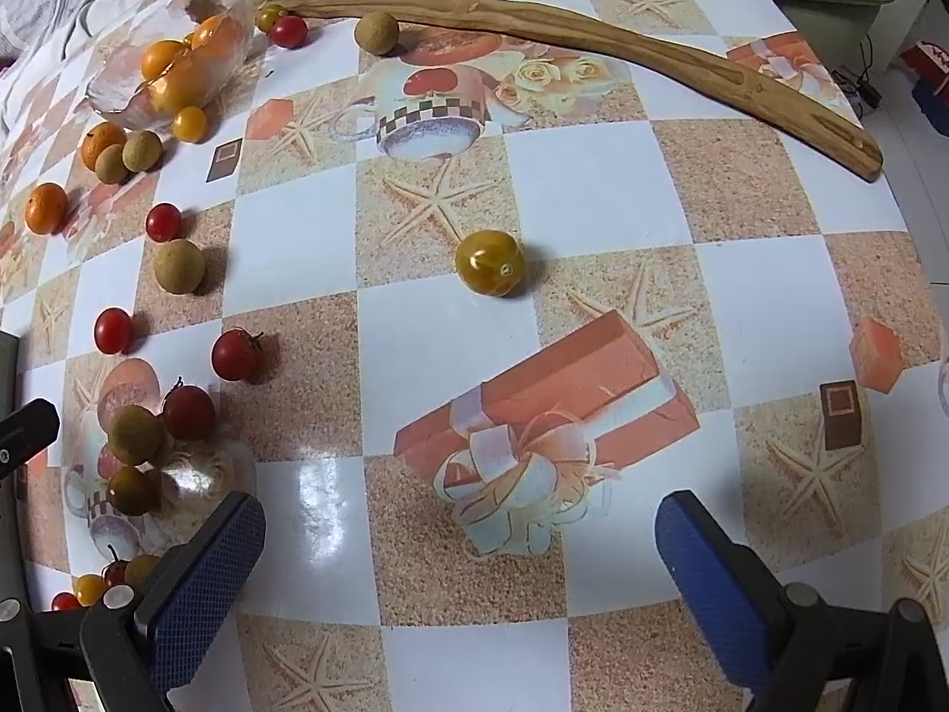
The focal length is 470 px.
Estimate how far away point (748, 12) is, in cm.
17.6
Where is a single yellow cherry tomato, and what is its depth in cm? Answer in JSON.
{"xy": [489, 261], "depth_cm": 15.1}
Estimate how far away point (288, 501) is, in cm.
16.3
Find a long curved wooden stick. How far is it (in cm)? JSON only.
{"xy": [584, 36], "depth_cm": 17.7}
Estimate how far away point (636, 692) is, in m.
0.126
